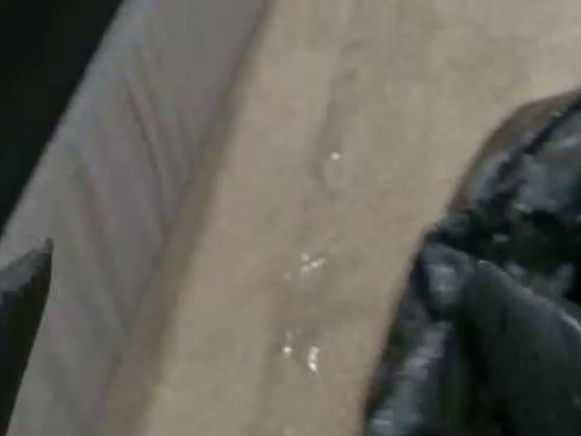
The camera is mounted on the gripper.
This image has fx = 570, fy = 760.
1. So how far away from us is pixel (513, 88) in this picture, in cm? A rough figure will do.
approx. 63cm
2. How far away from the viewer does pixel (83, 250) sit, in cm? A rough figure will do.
approx. 46cm
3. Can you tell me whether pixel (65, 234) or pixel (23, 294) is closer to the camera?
pixel (23, 294)
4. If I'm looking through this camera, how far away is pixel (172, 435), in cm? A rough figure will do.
approx. 48cm
